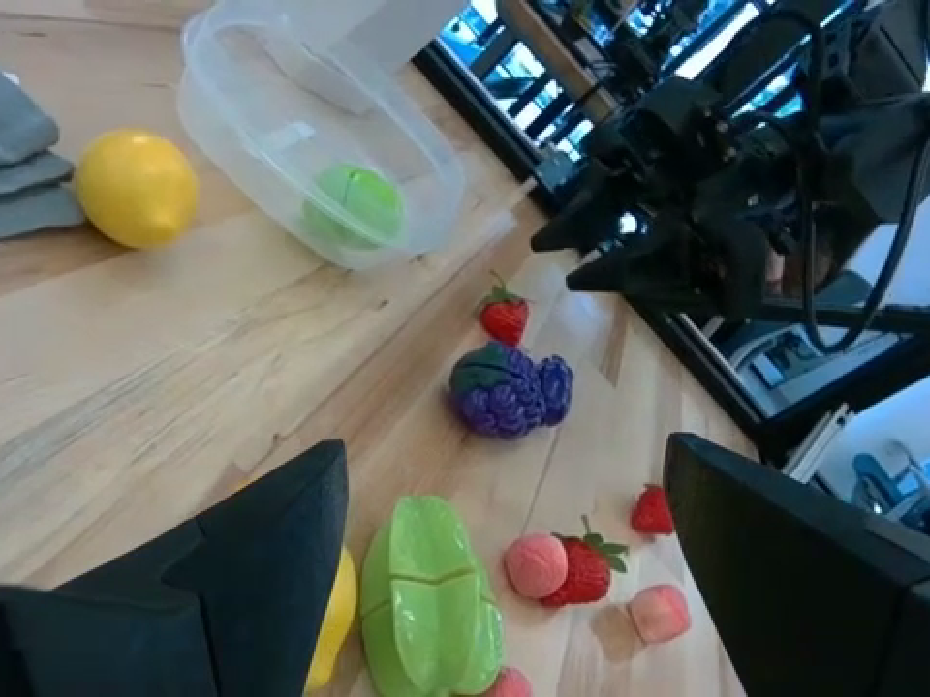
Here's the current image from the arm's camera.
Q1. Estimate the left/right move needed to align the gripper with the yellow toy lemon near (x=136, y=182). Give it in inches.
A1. left 5 inches

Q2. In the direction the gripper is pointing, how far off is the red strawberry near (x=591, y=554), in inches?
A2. 6 inches

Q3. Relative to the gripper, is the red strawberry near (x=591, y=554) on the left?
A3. nope

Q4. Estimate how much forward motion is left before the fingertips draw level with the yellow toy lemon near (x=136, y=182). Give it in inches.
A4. 6 inches

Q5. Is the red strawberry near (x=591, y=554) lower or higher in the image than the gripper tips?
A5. lower

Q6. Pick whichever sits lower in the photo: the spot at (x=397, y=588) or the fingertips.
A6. the spot at (x=397, y=588)

